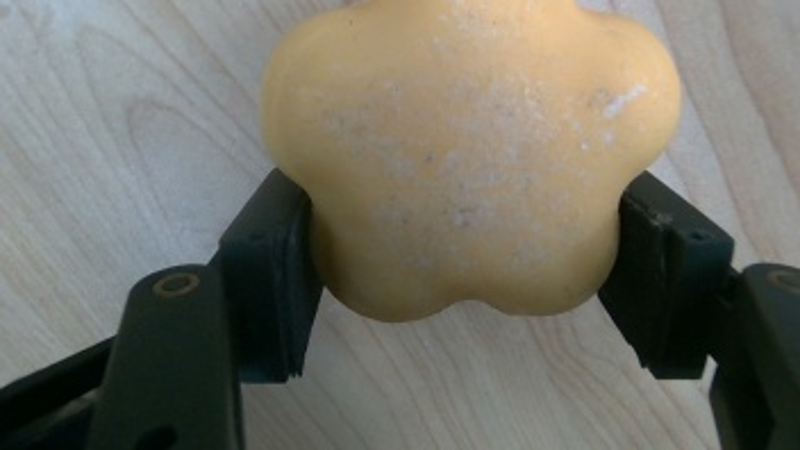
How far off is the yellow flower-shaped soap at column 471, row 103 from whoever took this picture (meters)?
around 0.065 m
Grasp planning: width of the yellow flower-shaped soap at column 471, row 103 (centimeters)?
around 5.8 cm
